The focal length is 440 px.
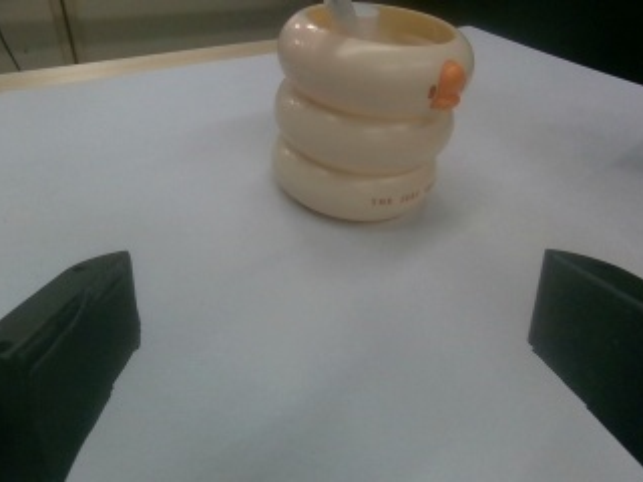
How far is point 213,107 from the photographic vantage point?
348 mm

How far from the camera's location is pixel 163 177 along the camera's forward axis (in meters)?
0.269

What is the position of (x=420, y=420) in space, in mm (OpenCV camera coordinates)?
(38, 70, 172)

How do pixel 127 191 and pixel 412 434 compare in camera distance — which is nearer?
pixel 412 434

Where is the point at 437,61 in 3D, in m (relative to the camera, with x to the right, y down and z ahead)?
(0.053, -0.083, 0.203)

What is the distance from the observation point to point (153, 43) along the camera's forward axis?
1.459 meters

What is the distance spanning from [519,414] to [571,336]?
4.53 inches

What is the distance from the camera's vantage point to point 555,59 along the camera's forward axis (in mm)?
563

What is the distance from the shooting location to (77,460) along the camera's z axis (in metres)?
0.143

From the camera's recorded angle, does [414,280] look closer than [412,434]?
No

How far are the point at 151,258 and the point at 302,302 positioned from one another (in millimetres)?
81

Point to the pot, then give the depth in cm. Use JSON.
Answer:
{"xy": [368, 111], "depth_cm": 21.0}

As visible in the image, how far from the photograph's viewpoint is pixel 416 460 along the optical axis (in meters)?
0.160

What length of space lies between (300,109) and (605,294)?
0.591 feet

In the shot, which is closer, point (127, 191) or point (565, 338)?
point (565, 338)

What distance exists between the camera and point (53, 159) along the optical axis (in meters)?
0.268

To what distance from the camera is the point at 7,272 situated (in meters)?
0.197

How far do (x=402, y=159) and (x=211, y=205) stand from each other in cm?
11.2
